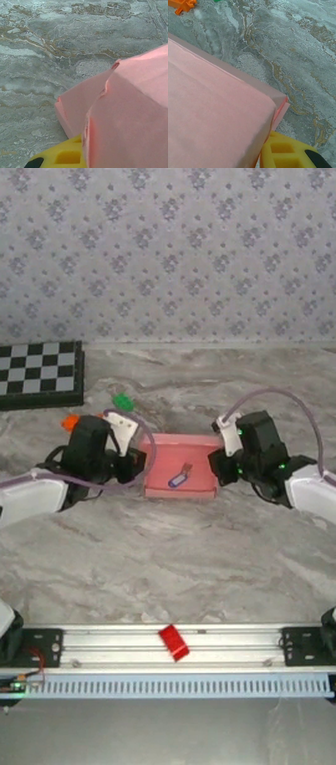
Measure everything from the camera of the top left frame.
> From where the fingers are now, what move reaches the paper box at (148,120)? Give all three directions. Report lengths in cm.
right: 1.9 cm, then up: 4.0 cm, then back: 2.9 cm
